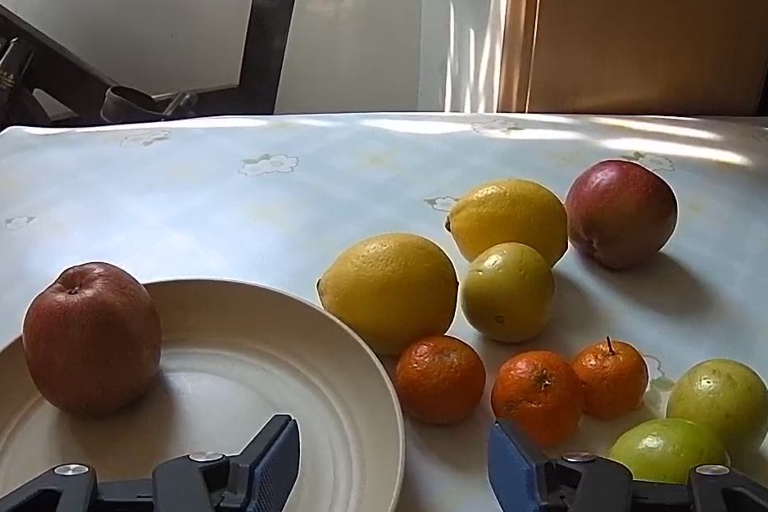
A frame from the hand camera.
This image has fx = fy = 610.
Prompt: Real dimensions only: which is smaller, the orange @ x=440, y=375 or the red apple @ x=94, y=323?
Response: orange

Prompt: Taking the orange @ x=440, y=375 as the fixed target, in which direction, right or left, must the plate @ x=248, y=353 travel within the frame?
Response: right

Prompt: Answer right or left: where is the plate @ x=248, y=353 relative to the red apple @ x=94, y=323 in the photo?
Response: right

